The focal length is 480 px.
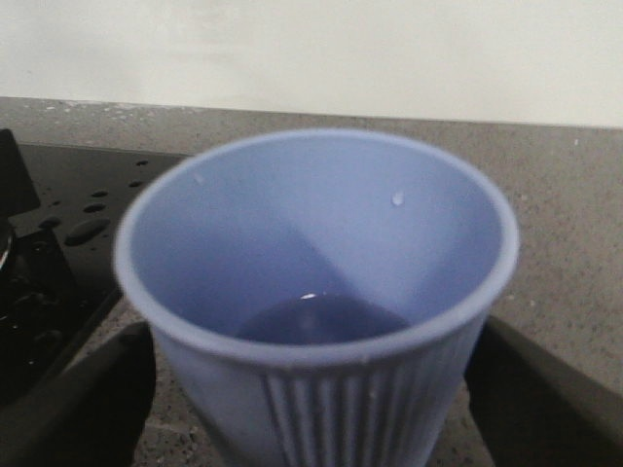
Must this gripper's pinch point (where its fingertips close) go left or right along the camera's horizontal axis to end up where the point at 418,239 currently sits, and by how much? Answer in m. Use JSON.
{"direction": "right", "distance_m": 0.027}

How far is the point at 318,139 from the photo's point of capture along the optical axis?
125 mm

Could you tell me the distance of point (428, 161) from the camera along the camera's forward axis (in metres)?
0.120

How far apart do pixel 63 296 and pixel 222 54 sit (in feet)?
0.814

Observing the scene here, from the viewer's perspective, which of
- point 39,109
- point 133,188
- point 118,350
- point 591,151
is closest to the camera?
point 118,350

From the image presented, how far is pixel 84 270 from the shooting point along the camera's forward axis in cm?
24.8

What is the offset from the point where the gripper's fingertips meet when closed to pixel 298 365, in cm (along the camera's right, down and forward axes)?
(-0.3, -1.1, -4.7)

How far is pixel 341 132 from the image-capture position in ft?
0.411

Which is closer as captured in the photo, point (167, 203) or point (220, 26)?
point (167, 203)

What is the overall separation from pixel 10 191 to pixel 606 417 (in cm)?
28.7

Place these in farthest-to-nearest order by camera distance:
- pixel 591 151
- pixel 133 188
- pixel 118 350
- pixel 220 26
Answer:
pixel 220 26, pixel 591 151, pixel 133 188, pixel 118 350

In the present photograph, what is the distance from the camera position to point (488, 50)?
0.363 m

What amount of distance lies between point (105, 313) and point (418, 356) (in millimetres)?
191

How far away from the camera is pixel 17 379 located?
0.637ft

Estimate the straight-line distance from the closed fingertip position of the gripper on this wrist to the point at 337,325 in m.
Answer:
0.021

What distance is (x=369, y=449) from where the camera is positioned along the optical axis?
87 millimetres

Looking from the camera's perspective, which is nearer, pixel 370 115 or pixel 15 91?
pixel 370 115

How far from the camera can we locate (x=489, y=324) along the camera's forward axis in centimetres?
10.7

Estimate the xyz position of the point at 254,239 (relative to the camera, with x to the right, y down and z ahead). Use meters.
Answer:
(-0.017, 0.005, 0.130)

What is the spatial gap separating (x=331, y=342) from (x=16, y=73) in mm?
459

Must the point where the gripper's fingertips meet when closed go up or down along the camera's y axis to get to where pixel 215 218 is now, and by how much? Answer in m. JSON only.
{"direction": "up", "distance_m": 0.033}

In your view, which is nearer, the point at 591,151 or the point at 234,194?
the point at 234,194

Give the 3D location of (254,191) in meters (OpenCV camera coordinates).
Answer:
(-0.016, -0.008, 0.125)

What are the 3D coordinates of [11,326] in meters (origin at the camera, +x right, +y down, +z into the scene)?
(-0.137, 0.047, 0.217)

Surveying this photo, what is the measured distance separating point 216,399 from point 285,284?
2.37 inches

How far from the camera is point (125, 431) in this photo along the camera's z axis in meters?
0.098

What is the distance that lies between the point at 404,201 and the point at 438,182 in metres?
0.011
